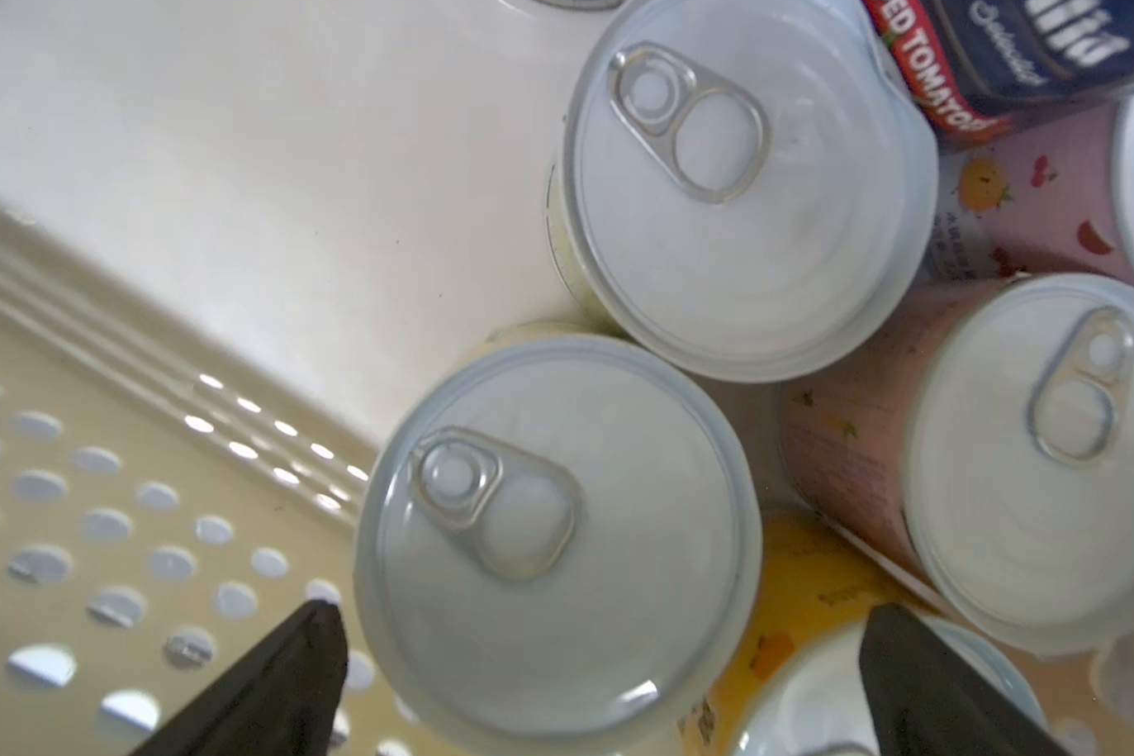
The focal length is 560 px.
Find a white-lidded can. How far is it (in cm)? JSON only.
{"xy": [744, 182], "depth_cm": 10.9}
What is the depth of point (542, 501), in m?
0.098
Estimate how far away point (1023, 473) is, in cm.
12.0
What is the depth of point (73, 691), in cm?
8.4
